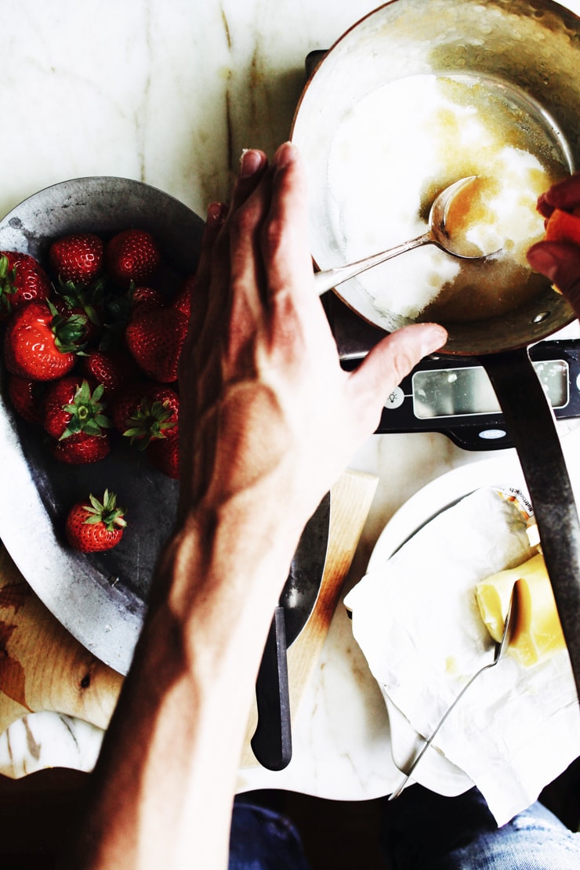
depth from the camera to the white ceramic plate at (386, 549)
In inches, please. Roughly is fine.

Looks like 22 inches.

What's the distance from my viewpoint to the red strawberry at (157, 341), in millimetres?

Roughly 497 millimetres.

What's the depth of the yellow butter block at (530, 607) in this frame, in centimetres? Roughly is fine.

The yellow butter block at (530, 607) sits about 53 centimetres away.

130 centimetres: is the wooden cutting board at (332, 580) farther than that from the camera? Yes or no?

No.

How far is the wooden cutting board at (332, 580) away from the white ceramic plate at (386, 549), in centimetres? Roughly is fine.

Roughly 4 centimetres.

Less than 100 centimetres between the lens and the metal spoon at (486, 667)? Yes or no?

Yes.

